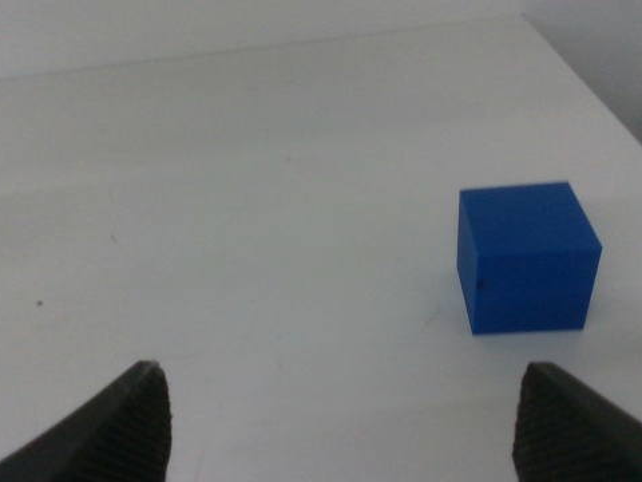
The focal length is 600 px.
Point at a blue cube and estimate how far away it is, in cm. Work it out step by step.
Position in the image: (527, 257)
Endpoints: (526, 185), (533, 331)
Size in the image = √((533 − 526)² + (331 − 185)²) = 146 px
Physical size ≈ 6.8 cm
Distance from the camera = focal length × physical size ÷ size in the image = 600 × 6.8 ÷ 146 = 27.9 cm
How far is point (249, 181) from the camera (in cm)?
41.4
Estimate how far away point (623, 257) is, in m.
0.32
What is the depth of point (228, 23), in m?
0.59
